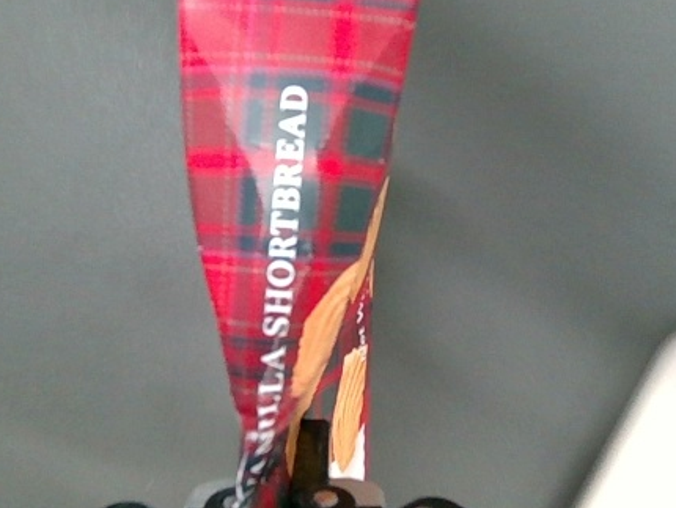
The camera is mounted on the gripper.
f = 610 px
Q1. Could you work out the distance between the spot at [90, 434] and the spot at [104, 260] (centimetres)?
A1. Roughly 9.3 cm in a straight line.

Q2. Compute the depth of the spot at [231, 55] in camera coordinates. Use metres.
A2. That's 0.090 m.

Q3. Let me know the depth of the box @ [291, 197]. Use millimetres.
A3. Looks like 91 mm.

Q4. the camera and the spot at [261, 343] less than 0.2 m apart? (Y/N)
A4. Y.

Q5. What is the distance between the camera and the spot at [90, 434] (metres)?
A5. It's about 0.318 m away.

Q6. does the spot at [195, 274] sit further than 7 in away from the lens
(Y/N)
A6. Y.

